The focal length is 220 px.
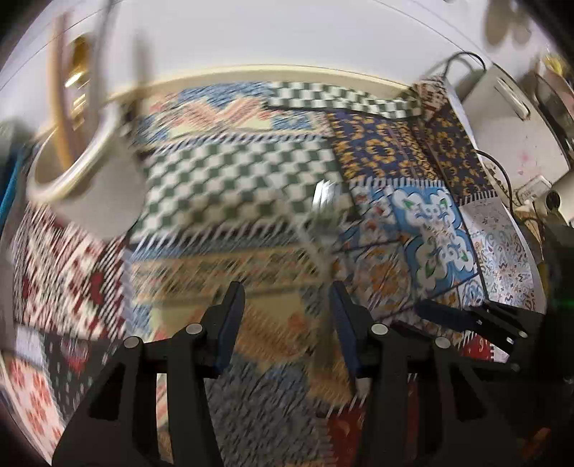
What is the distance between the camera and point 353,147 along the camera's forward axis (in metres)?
0.244

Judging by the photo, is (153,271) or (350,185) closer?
(153,271)

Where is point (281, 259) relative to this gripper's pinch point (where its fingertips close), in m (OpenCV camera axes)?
(-0.005, -0.013, 0.047)

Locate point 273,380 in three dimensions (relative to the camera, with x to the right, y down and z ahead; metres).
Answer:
(-0.010, 0.112, 0.139)

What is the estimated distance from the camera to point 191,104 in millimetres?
219

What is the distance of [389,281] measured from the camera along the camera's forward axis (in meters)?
0.185

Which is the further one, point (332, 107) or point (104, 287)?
point (332, 107)

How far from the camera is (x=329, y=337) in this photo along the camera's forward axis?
159 millimetres

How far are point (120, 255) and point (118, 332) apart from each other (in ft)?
0.220

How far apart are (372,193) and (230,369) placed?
212mm

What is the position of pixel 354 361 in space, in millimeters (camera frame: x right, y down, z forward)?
(24, 47, 67)

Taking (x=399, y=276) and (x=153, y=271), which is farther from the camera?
(x=399, y=276)

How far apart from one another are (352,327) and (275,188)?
0.149m

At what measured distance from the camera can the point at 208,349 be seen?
0.070 m

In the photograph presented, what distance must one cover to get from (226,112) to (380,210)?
20.6 cm

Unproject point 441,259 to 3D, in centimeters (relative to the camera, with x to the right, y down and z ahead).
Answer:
(17.4, 3.1, 20.4)

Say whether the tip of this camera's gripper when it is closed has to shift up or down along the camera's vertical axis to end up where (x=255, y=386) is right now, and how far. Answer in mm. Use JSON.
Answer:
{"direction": "down", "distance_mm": 81}

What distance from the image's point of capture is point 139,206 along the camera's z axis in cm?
16.6

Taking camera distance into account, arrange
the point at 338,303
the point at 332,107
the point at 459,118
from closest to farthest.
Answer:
the point at 338,303 < the point at 459,118 < the point at 332,107

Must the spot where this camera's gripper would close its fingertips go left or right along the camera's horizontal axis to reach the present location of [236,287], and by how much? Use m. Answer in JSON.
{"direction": "left", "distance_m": 0.026}

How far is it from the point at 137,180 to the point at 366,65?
336mm

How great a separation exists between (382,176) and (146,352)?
0.262m

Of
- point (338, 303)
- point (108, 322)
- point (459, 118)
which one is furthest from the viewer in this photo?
point (459, 118)

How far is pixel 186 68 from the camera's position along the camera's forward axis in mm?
199

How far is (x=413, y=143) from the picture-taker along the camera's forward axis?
0.916 ft

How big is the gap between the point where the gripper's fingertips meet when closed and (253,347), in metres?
0.060

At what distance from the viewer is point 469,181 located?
0.734 feet
